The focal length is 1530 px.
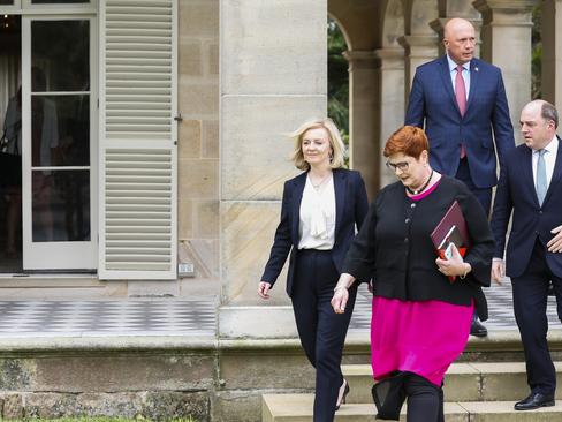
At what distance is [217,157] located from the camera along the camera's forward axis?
12.7 metres

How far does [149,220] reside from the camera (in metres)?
12.7

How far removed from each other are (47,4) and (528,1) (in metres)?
6.04

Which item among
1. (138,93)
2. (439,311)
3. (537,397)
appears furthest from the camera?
(138,93)

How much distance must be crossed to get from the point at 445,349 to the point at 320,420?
1.22m

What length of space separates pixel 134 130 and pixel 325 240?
4.44m

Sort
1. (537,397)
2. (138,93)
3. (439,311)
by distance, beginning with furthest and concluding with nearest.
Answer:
(138,93) > (537,397) > (439,311)

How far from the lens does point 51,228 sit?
13.0 m

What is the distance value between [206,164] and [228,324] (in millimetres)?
3173

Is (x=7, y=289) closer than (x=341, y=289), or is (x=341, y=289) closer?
(x=341, y=289)

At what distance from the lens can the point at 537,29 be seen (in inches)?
1558

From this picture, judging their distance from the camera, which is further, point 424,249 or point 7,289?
point 7,289

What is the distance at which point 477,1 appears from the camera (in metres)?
17.0

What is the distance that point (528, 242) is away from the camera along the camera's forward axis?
891 centimetres

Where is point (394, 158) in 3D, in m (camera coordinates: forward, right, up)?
(7.47, 0.55, 0.26)

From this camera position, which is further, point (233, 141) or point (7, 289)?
point (7, 289)

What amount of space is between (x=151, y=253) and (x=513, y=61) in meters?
5.87

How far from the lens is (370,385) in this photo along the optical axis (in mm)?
9372

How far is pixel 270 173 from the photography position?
9723 mm

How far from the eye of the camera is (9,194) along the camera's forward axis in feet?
47.3

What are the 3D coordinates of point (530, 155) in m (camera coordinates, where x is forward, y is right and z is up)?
(8.93, 1.46, 0.33)

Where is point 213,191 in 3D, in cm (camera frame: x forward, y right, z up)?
(1271, -56, 16)

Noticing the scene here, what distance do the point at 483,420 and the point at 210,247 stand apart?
4.25m
